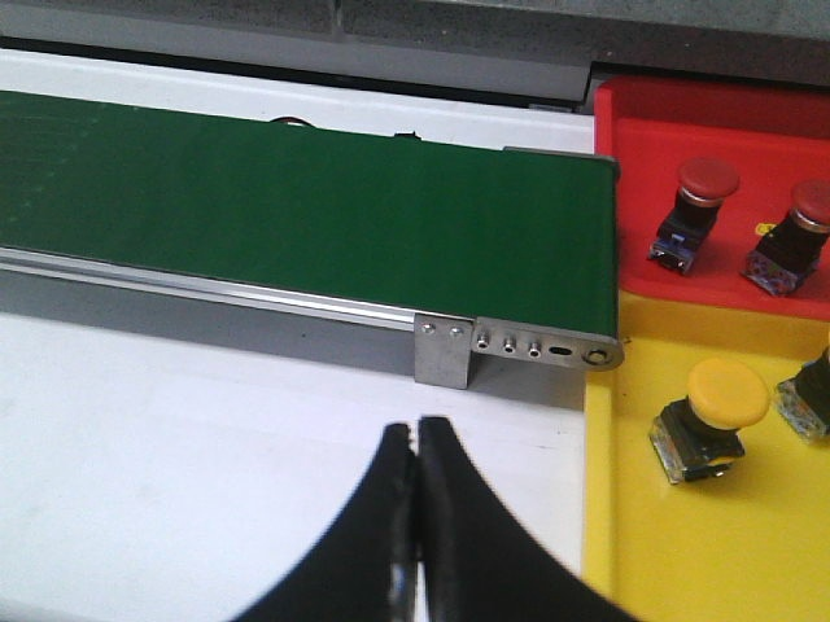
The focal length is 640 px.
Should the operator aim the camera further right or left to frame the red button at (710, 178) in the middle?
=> right
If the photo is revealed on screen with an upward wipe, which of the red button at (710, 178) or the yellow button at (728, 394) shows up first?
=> the yellow button
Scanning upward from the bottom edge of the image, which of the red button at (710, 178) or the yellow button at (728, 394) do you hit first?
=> the yellow button
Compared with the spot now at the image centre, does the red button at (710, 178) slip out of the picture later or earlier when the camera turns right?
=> later
